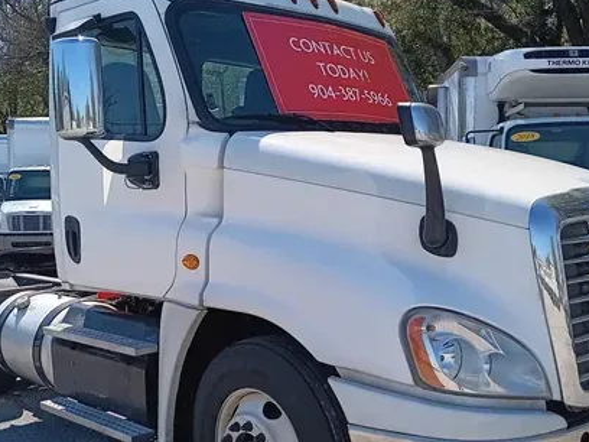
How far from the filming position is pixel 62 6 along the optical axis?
531cm

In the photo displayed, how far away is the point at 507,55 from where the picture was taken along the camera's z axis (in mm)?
11463

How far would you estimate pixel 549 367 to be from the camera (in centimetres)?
338

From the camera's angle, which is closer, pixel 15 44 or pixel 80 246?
pixel 80 246

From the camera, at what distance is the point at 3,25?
3207cm

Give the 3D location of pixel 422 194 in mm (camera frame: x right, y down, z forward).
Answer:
(520, -108, 3631)

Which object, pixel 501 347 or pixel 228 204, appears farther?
pixel 228 204

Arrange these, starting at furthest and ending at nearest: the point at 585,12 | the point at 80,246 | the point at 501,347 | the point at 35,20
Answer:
1. the point at 35,20
2. the point at 585,12
3. the point at 80,246
4. the point at 501,347

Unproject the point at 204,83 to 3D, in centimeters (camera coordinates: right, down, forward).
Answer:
(-46, -69, 451)

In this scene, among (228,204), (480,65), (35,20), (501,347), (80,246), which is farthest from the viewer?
(35,20)

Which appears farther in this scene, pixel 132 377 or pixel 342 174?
pixel 132 377

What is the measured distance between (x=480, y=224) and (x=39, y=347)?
11.5ft

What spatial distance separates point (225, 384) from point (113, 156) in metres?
1.50

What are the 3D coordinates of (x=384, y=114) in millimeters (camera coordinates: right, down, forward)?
(517, -607, 5132)

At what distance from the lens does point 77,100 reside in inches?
167

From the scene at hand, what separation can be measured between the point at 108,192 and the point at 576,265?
2620 mm

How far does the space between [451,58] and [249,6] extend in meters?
19.9

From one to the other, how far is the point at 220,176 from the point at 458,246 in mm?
1336

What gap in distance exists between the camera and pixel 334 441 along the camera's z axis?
3615mm

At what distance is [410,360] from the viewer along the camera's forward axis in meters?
3.37

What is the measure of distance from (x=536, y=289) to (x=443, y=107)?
3.00 metres

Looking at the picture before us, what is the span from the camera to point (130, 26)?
4.76m

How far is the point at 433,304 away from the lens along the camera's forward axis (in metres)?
3.40
